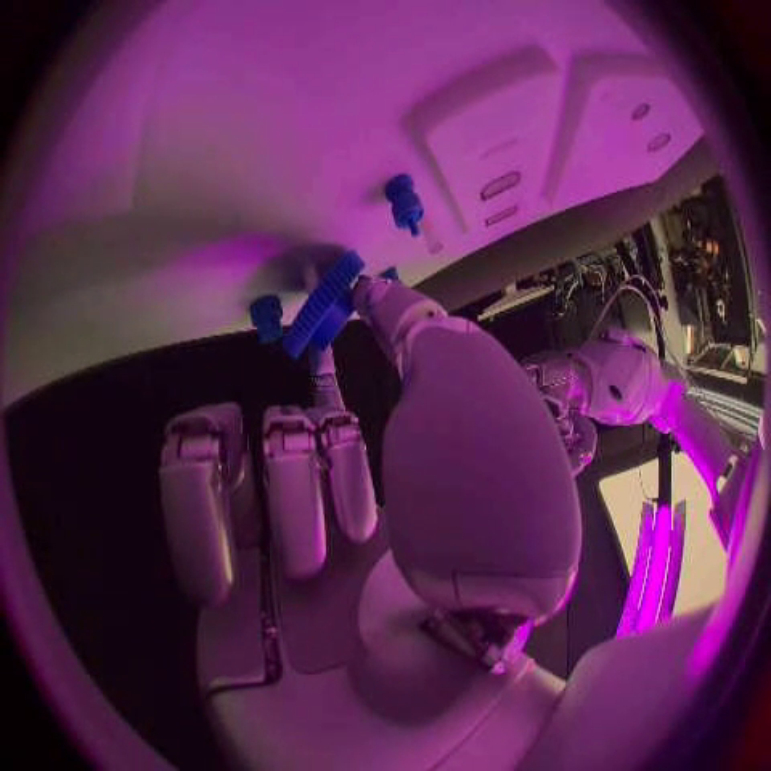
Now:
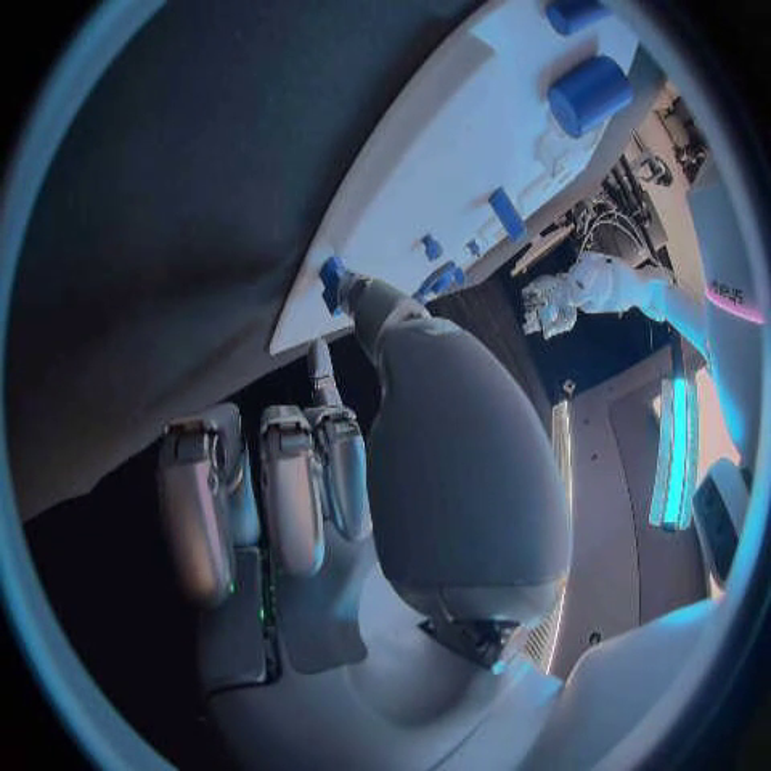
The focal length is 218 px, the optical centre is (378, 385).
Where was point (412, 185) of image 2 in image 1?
out of view
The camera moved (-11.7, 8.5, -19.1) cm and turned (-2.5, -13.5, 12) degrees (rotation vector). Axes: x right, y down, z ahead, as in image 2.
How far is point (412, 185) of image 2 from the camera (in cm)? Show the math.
Same point in image 1: out of view, so can't triangulate
Depth: about 8.8 cm
